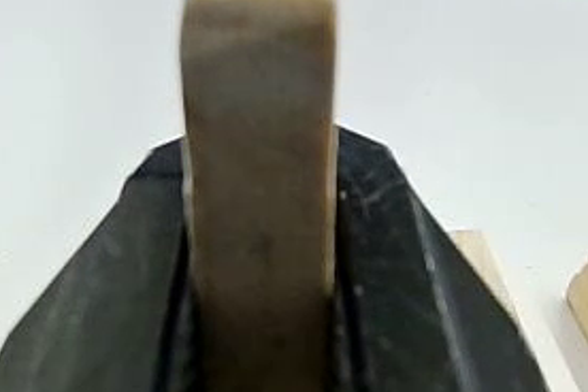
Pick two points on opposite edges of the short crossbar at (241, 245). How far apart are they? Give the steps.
Real span ~ 1.4 cm
Edges: (188, 245), (333, 245)
Span in the image = 333 - 188 = 145 px
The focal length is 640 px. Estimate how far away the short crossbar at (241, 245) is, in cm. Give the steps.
Depth = focal length * real span / span in the image = 640 * 1.4 / 145 = 6.2 cm
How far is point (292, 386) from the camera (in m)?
0.066
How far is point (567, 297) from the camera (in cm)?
23.1
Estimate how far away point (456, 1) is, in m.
0.456
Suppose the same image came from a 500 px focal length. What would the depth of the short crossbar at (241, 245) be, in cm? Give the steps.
Depth = focal length * real span / span in the image = 500 * 1.4 / 145 = 4.8 cm
